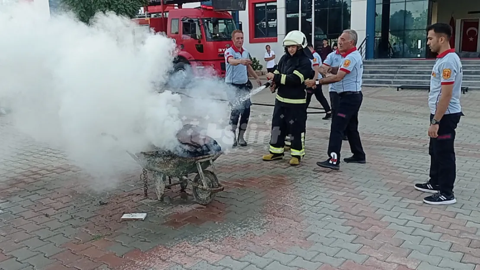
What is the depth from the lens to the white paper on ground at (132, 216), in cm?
461.3
